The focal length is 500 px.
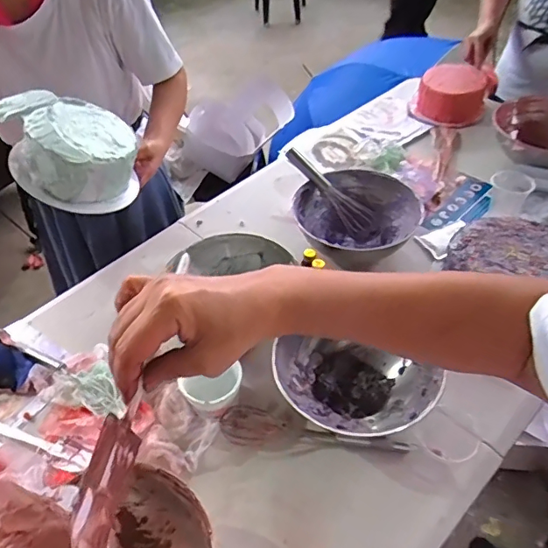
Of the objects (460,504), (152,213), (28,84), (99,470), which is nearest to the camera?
(99,470)

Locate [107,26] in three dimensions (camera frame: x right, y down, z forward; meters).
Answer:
(-0.319, -0.473, 0.943)

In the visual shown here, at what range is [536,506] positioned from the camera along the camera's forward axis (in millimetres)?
1446

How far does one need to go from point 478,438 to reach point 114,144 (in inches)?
28.03

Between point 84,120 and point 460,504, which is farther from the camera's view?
point 84,120

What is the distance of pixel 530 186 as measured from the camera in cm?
105.0

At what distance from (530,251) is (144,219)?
2.829ft

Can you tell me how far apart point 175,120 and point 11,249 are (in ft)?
5.79

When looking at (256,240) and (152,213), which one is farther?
(152,213)

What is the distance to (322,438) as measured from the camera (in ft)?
2.50

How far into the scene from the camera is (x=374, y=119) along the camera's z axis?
4.644 feet

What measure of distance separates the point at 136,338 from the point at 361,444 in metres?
0.52

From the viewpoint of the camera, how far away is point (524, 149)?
1116 mm

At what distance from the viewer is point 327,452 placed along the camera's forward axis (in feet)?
2.48

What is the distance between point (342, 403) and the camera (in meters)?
0.81

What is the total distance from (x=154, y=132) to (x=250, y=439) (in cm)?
62.0

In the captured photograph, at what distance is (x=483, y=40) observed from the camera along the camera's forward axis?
1.50 metres

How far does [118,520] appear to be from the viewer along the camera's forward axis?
0.67 meters

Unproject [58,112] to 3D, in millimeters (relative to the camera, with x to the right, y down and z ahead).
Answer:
(-331, -247, 752)

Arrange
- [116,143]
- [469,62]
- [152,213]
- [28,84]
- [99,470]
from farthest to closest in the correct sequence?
[469,62] > [152,213] > [28,84] > [116,143] > [99,470]

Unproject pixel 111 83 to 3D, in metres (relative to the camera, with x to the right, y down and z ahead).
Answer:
(-0.329, -0.386, 1.000)

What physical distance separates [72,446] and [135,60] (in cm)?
74.1

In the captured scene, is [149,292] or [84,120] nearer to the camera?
[149,292]
